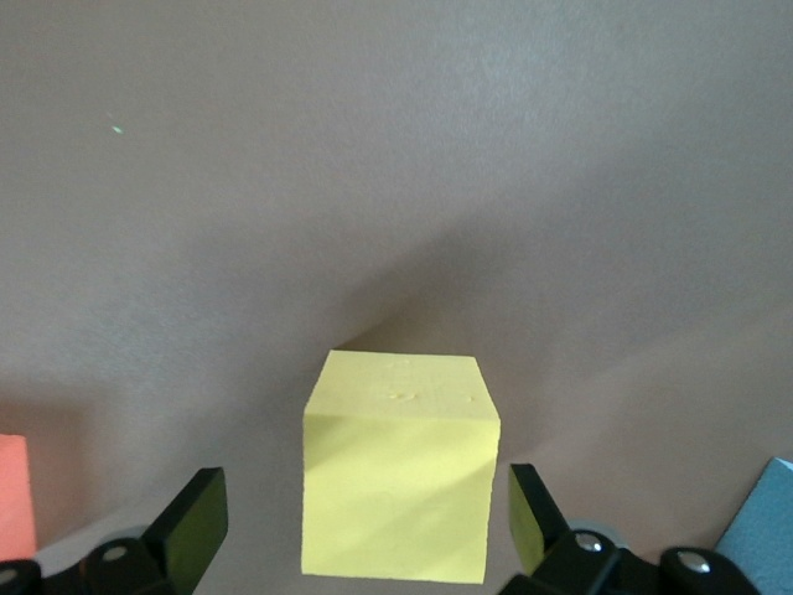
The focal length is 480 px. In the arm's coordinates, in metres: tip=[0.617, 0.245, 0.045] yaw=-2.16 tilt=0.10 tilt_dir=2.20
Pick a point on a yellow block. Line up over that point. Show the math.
Yellow block: at (403, 428)
Going straight down, the gripper lands at: (367, 474)
Error right in the image ≈ 0.012 m
Error up in the image ≈ 0.022 m
Image right, in the arm's axes = (cos(yaw), sin(yaw)) = (cos(-2.16), sin(-2.16)) = (-0.556, -0.831)
Image up, in the arm's axes = (-sin(yaw), cos(yaw)) = (0.831, -0.556)
Move = error right · image right + error up · image up = 0.012 · (-0.556, -0.831) + 0.022 · (0.831, -0.556) = (0.012, -0.022) m
Goal = tip + move = (0.617, 0.245) + (0.012, -0.022) = (0.629, 0.223) m
Distance to move = √(0.012² + (-0.022)²) = 0.025 m
Lined up already (within 0.02 m)? 0.025 ≥ 0.02, so no
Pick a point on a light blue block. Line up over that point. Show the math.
Light blue block: at (758, 539)
Going straight down, the gripper lands at: (367, 474)
Error right in the image ≈ 0.166 m
Error up in the image ≈ -0.055 m
Image right, in the arm's axes = (cos(yaw), sin(yaw)) = (cos(-2.16), sin(-2.16)) = (-0.556, -0.831)
Image up, in the arm's axes = (-sin(yaw), cos(yaw)) = (0.831, -0.556)
Move = error right · image right + error up · image up = 0.166 · (-0.556, -0.831) + (-0.055) · (0.831, -0.556) = (-0.138, -0.107) m
Goal = tip + move = (0.617, 0.245) + (-0.138, -0.107) = (0.479, 0.138) m
Distance to move = √((-0.138)² + (-0.107)²) = 0.175 m
Lined up already (within 0.02 m)? 0.175 ≥ 0.02, so no
